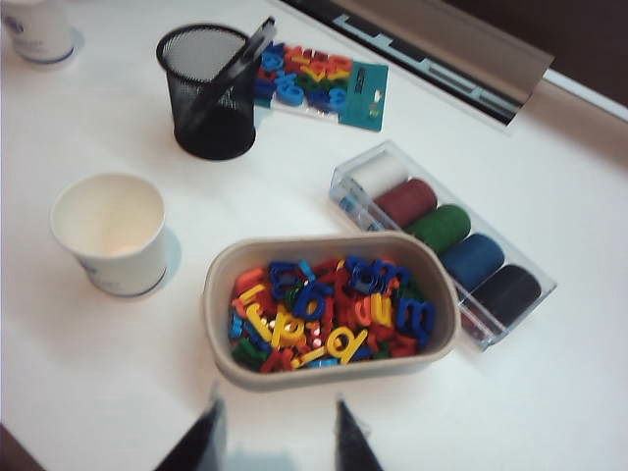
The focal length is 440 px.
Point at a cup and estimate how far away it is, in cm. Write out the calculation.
Pixel: (108, 218)
Edges: (106, 174), (109, 293)
Apparent size = √((109 − 106)² + (293 − 174)²) = 119 px
True size ≈ 8.9 cm
Depth = focal length × true size ÷ apparent size = 440 × 8.9 ÷ 119 = 32.9 cm
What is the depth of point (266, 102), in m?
0.518
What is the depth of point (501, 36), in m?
0.586
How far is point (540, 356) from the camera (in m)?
0.382
